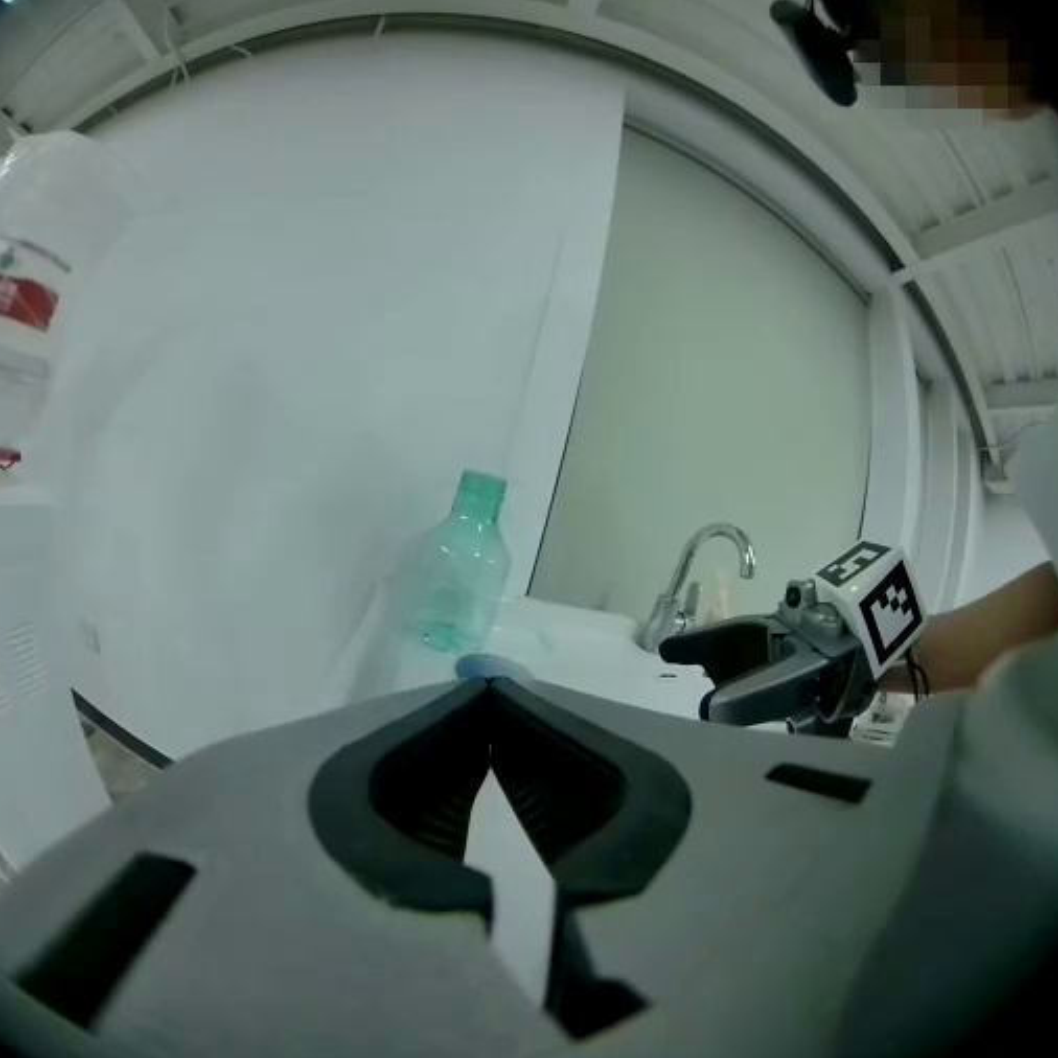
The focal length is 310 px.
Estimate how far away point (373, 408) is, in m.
0.509
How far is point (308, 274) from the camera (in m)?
0.473
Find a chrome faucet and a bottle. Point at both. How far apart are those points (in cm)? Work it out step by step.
Chrome faucet: pixel (674, 617), depth ≈ 52.6 cm
Bottle: pixel (454, 573), depth ≈ 39.3 cm
Gap across the image ≈ 40.7 cm
Depth gap = 52.6 - 39.3 = 13.3 cm
Total distance = √(gap across the image² + depth gap²) = √(40.7² + 13.3²) = 42.8 cm
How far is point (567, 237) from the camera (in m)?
0.508
